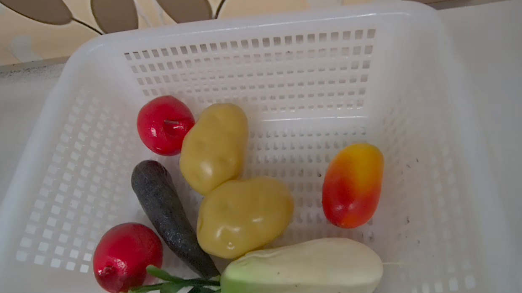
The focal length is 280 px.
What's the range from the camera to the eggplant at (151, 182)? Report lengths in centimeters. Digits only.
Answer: 28.7
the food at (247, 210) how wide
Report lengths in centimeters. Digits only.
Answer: 6.2
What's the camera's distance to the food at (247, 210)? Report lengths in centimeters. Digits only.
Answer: 23.9
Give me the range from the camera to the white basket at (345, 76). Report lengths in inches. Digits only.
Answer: 11.3
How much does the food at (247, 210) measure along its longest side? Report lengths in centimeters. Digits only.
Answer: 8.8
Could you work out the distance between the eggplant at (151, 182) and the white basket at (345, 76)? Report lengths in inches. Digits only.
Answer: 8.6
